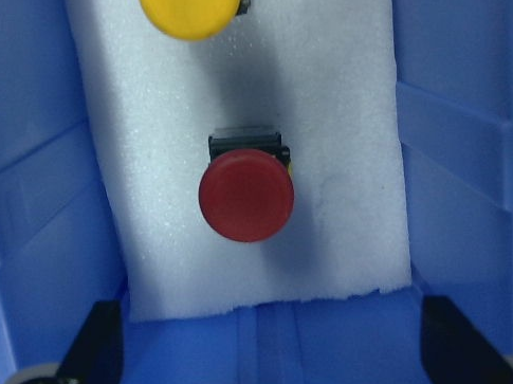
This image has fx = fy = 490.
Depth reading at the red button near (245,193)? Tell me briefly. Somewhere near 19.3 centimetres.
Let's figure out how wide the red button near (245,193) is. Tell me briefly. Around 3.7 centimetres across.
